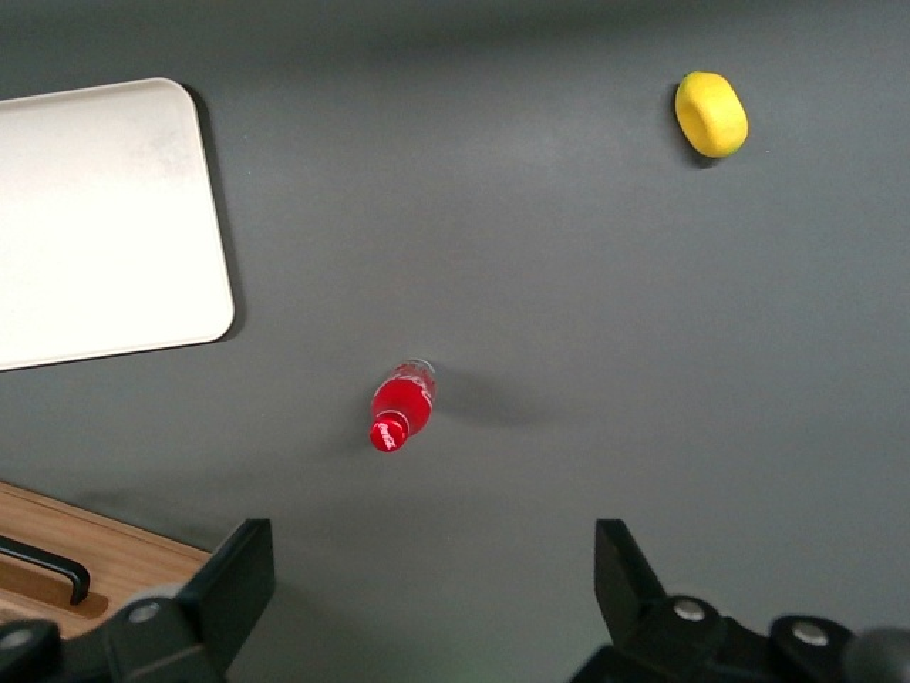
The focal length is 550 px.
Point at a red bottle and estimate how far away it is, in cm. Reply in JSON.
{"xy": [398, 410], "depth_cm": 43.2}
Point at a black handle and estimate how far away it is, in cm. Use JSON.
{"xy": [54, 561], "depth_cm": 49.7}
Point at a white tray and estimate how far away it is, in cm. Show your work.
Pixel: (101, 228)
Endpoints: (83, 89), (119, 353)
Apparent size = sqrt((119 - 83)**2 + (353 - 89)**2) = 266 px
Physical size ~ 27.3 cm
Depth = focal length * physical size / apparent size = 550 * 27.3 / 266 = 56.4 cm
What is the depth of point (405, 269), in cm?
58.2
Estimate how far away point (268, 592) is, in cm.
13.6
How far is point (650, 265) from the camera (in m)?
0.58
